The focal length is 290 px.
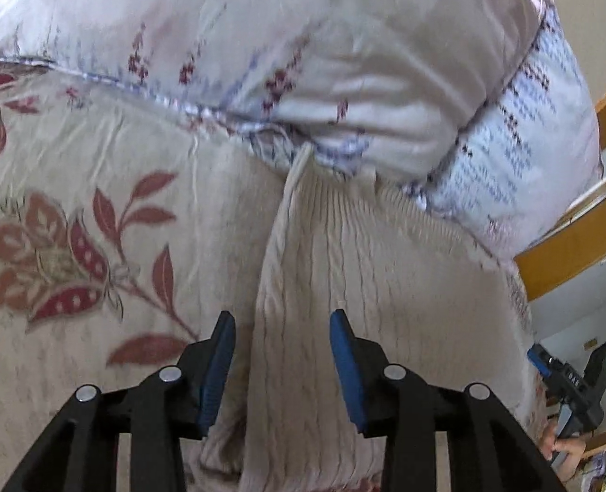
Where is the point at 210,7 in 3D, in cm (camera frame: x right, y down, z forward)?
(-5.2, -14.5, 12.4)

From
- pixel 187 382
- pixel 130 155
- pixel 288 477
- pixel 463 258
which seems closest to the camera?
pixel 187 382

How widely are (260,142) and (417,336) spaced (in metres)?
0.213

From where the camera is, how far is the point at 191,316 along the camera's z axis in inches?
5.39

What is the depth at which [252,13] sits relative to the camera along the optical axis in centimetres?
13.4

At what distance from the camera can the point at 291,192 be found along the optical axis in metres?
0.210

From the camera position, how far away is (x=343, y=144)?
0.248 metres

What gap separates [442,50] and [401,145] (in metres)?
0.102

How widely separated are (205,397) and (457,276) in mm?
350

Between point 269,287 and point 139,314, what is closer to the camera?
point 139,314

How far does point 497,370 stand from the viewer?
31.3 cm

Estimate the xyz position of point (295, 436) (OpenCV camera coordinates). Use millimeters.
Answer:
(-2, 87, 112)

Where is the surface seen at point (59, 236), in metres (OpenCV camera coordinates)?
(-0.123, -0.005, 0.109)

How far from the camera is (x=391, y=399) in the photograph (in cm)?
7.1

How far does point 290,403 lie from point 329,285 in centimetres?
8.7

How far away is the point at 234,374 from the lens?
126 mm

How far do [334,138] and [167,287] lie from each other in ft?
0.610

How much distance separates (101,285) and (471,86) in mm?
352

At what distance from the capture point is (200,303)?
0.143m

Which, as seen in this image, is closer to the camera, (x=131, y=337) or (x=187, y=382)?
(x=187, y=382)

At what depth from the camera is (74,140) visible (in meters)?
0.134

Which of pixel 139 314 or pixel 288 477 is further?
pixel 139 314

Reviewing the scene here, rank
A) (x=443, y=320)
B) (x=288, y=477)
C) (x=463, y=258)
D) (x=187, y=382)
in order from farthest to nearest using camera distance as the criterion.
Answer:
(x=463, y=258)
(x=443, y=320)
(x=288, y=477)
(x=187, y=382)
